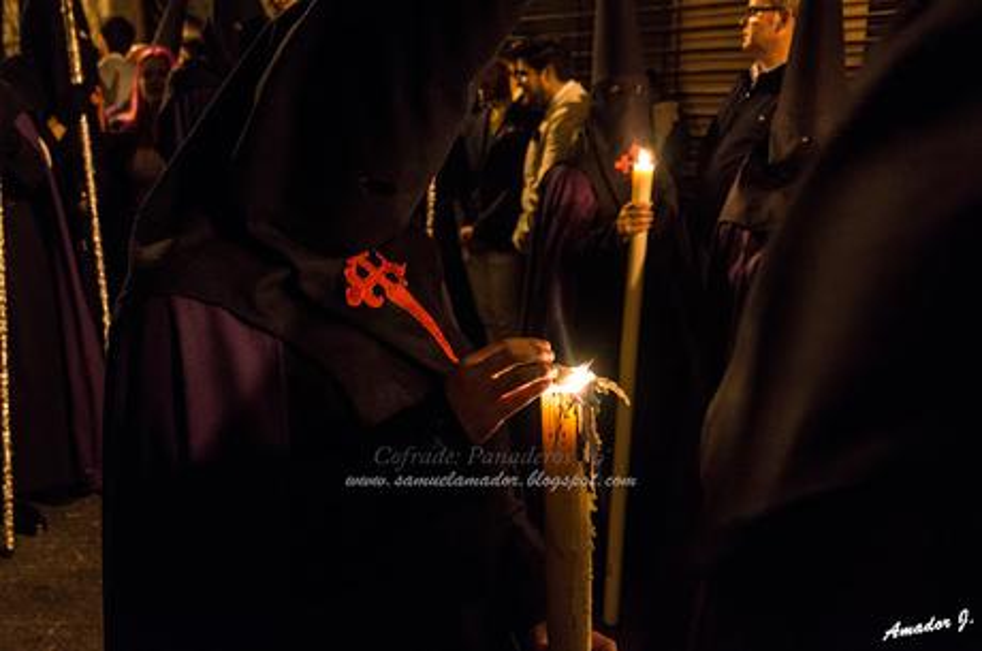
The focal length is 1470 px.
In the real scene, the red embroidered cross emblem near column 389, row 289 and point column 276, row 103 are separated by 1.0ft, point to point.
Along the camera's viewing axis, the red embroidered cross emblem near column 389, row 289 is 6.4ft out.
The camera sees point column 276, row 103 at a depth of 5.9ft.
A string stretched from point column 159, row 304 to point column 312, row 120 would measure 1.0ft.
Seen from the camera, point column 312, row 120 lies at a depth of 6.0ft.
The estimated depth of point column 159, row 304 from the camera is 5.9ft.
